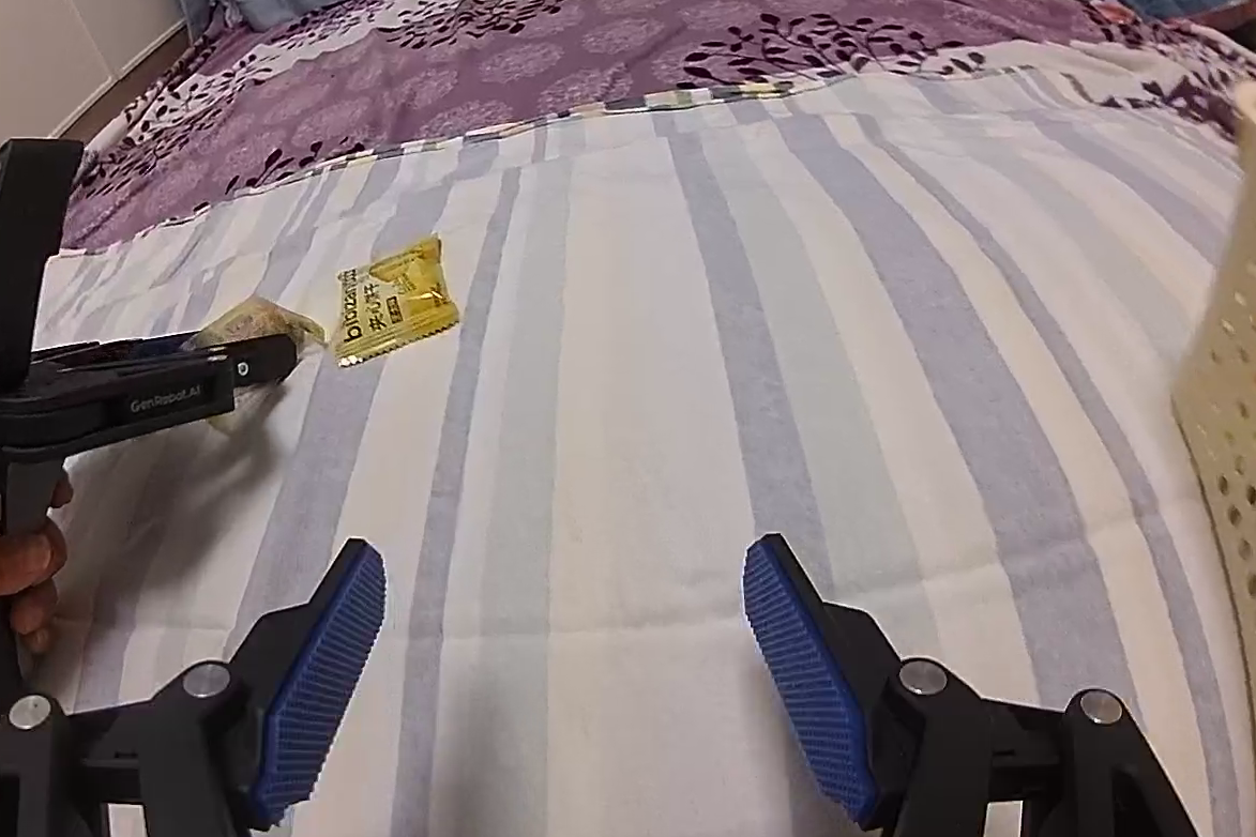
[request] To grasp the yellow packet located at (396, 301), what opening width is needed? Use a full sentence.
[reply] The span of the yellow packet located at (396, 301) from edge to edge is 4.9 cm.
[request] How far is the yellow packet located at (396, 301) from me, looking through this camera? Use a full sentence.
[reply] Relative to the camera, the yellow packet located at (396, 301) sits at a depth of 27.1 cm.
